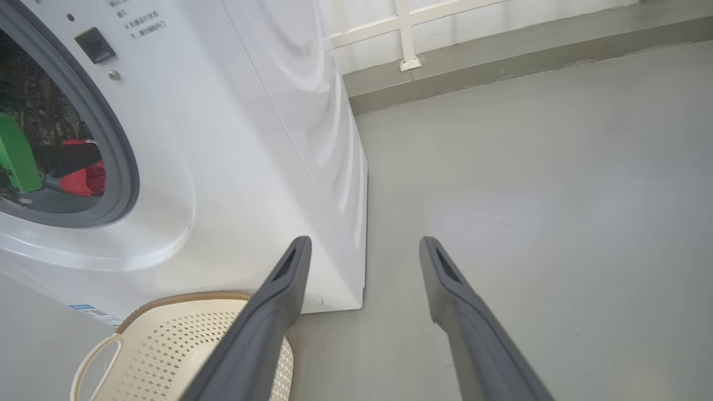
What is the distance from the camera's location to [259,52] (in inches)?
9.71

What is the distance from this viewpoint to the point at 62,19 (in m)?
0.179

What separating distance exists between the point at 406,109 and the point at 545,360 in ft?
2.740

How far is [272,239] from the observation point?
12.85 inches

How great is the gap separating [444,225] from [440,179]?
15.2 centimetres

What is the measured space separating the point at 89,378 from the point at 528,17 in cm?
167.6

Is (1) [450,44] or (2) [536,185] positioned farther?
(1) [450,44]

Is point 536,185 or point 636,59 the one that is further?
point 636,59

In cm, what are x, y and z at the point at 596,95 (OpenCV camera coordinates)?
(65.0, -34.6, 70.7)

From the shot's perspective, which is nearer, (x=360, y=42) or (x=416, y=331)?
(x=416, y=331)

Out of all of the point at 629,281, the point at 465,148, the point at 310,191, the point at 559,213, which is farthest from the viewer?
the point at 465,148

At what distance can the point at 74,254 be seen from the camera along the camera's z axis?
0.396m

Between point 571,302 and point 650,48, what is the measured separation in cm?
95.1

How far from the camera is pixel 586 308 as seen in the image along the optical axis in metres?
0.389

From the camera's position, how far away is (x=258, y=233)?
0.318 meters

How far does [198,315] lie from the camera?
466 mm

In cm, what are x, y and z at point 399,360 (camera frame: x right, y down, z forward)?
(6.6, 21.0, 41.7)

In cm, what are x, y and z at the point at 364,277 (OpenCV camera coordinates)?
(1.6, 10.2, 51.2)

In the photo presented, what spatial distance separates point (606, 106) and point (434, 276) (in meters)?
0.901

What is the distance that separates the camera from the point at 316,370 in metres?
0.442

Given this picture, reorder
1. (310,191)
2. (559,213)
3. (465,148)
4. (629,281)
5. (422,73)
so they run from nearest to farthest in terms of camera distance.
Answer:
(310,191) < (629,281) < (559,213) < (465,148) < (422,73)

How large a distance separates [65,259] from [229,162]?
37.6 cm

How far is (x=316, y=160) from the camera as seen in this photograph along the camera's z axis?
35.5cm
